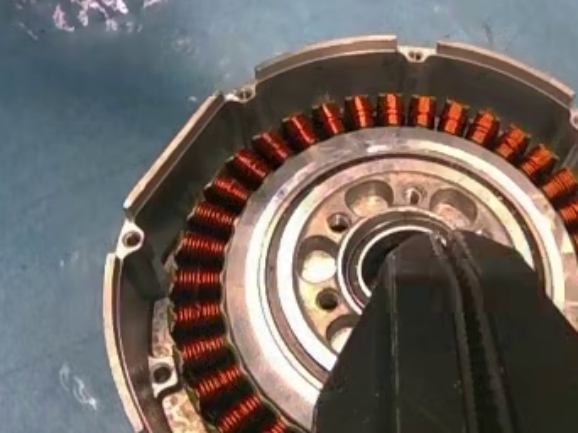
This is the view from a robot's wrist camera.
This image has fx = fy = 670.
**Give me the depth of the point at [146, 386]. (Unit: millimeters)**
109 millimeters

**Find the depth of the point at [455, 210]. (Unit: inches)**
4.6 inches

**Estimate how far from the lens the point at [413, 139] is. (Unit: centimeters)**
12.1 centimeters

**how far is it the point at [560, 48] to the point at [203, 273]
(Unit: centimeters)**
11.5 centimeters

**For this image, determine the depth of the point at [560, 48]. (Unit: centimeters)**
16.9 centimeters

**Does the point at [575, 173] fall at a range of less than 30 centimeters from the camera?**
yes

